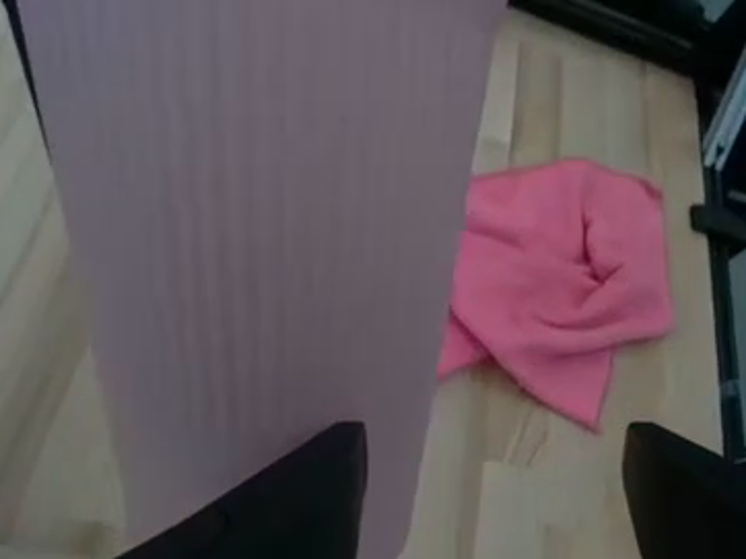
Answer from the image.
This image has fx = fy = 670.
The pink cloth @ (563, 289) lies roughly 0.40 m from the fingertips.
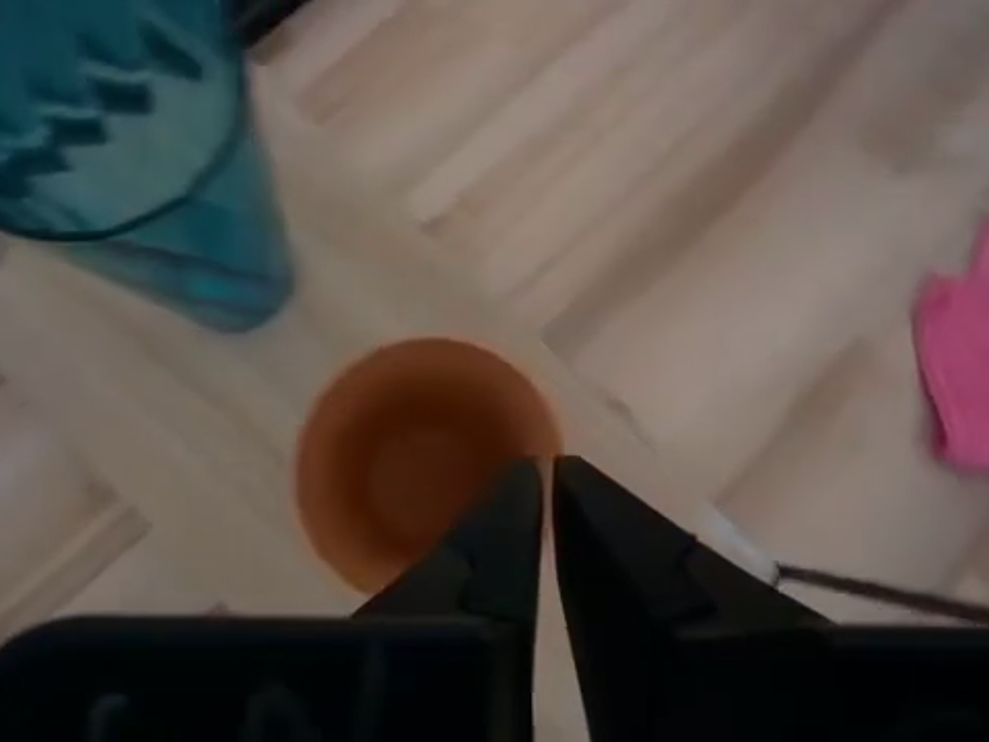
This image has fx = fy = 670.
The tall teal cup @ (73, 104) lies roughly 0.21 m from the fingertips.
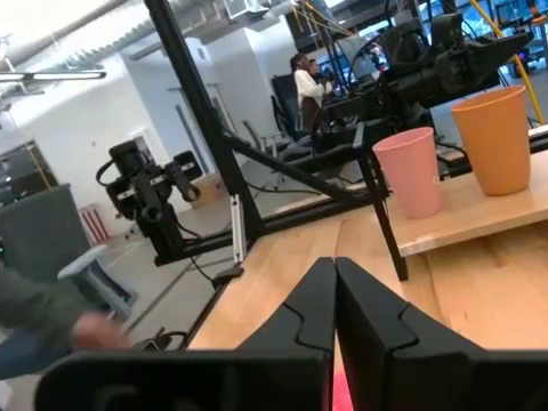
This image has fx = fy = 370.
The pink cup @ (405, 150) lies roughly 0.39 m from the fingertips.
